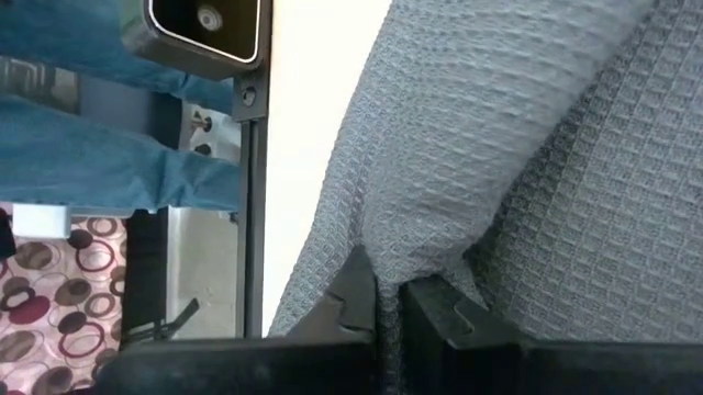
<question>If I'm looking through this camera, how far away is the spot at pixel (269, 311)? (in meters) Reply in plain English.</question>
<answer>The depth is 0.149 m.</answer>
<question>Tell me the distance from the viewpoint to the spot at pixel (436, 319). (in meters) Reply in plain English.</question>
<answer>I'd say 0.064 m.</answer>
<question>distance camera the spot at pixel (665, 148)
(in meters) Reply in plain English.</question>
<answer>0.079 m, roughly.</answer>
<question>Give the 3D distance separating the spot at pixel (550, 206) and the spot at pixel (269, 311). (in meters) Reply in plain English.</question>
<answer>About 0.113 m apart.</answer>
